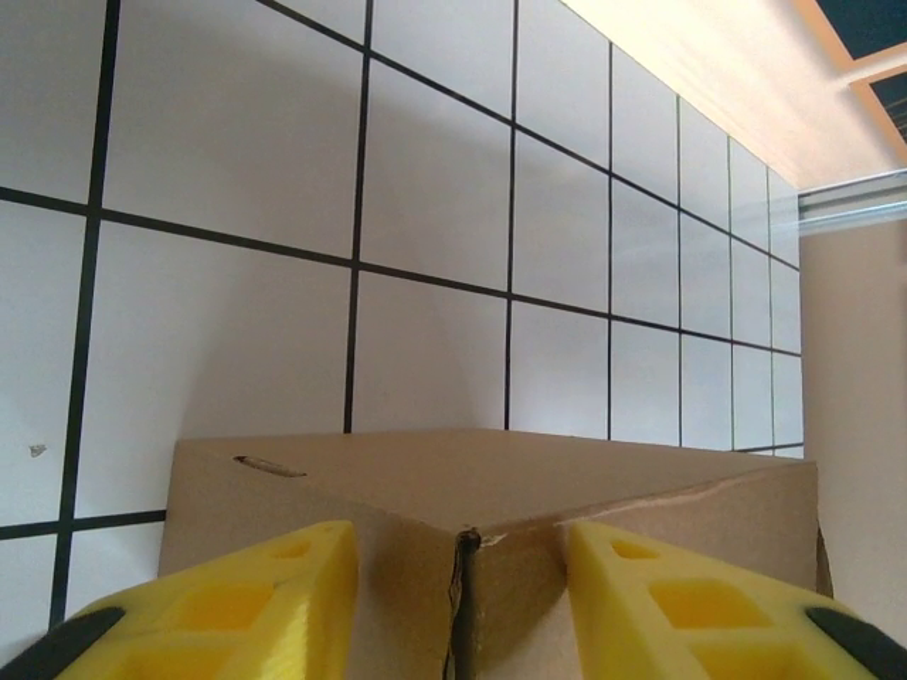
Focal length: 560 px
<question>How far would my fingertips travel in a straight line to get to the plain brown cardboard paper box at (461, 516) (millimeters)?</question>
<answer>6 mm</answer>
